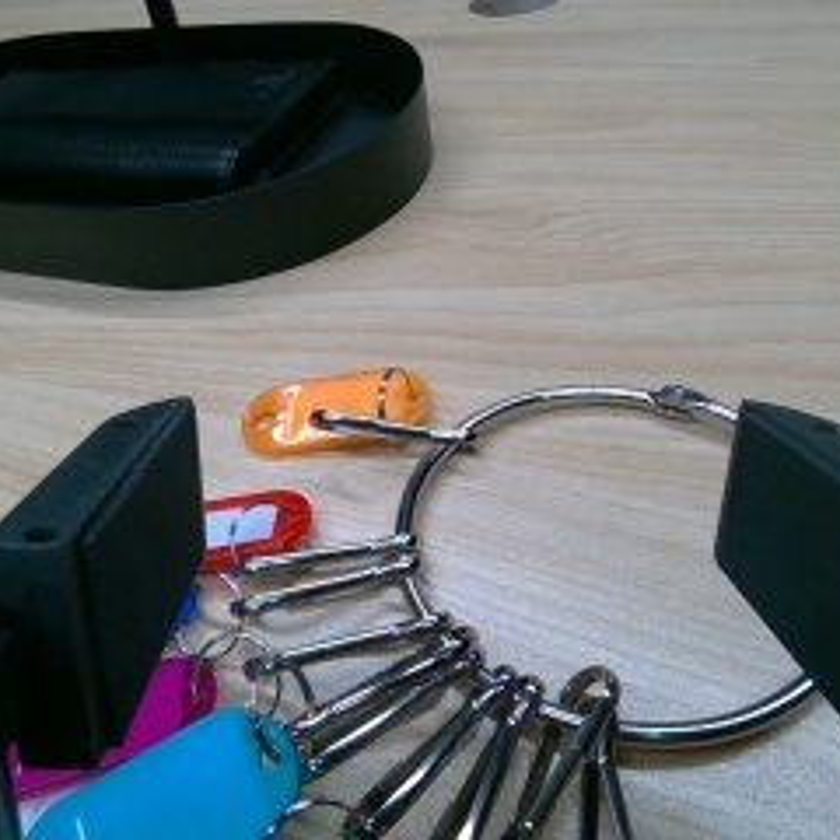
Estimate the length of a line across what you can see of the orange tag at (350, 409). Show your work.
Actual size ≈ 4.8 cm
Opposite edges: (242, 428), (429, 397)
Size in pixels = √((429 - 242)² + (428 - 397)²) = 190 px
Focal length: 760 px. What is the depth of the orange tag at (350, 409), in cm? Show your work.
Depth = focal length × actual size / size in pixels = 760 × 4.8 / 190 = 19.2 cm
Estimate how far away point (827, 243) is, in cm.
21.7
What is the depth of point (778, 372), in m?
0.18
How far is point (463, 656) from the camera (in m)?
0.14
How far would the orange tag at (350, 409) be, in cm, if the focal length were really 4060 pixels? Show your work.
Depth = focal length × actual size / size in pixels = 4060 × 4.8 / 190 = 102.6 cm
